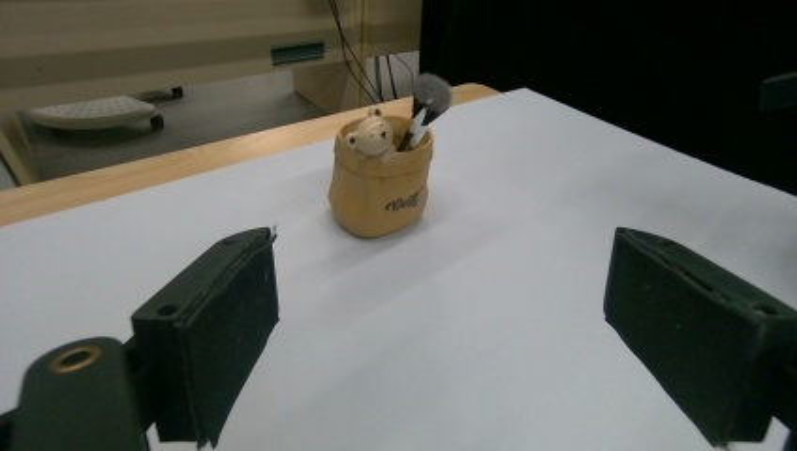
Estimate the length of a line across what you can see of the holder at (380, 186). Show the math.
Actual size ≈ 7.5 cm
Edge pixels: (333, 168), (426, 181)
Apparent size = √((426 - 333)² + (181 - 168)²) = 94 px
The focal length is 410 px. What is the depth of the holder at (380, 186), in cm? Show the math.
Depth = focal length × actual size / apparent size = 410 × 7.5 / 94 = 32.7 cm
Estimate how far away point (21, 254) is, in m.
0.294
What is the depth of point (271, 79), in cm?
229.3
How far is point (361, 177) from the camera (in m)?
0.304
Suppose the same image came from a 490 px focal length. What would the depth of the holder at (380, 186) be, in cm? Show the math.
Depth = focal length × actual size / apparent size = 490 × 7.5 / 94 = 39.1 cm
